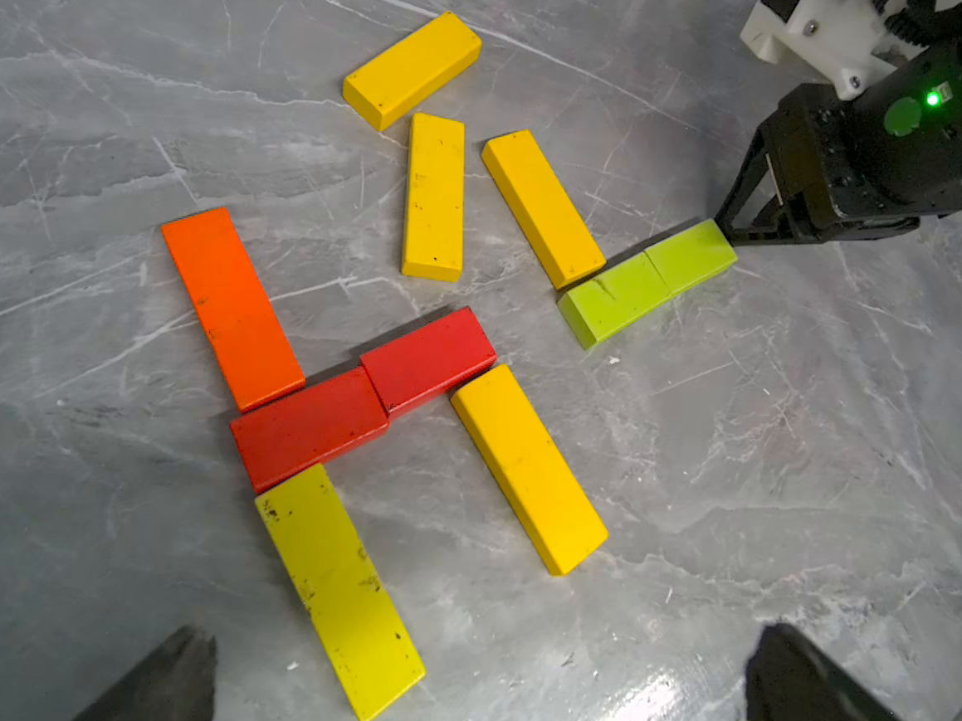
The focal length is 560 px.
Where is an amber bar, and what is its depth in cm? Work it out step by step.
Location: (528, 467)
Edge pixels: (501, 488), (560, 453)
Size in the image = √((560 - 501)² + (488 - 453)²) = 69 px
Real size ≈ 3.2 cm
Depth = focal length × real size / size in the image = 560 × 3.2 / 69 = 26.0 cm
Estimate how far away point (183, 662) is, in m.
0.08
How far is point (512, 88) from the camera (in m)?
0.36
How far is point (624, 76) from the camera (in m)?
0.40
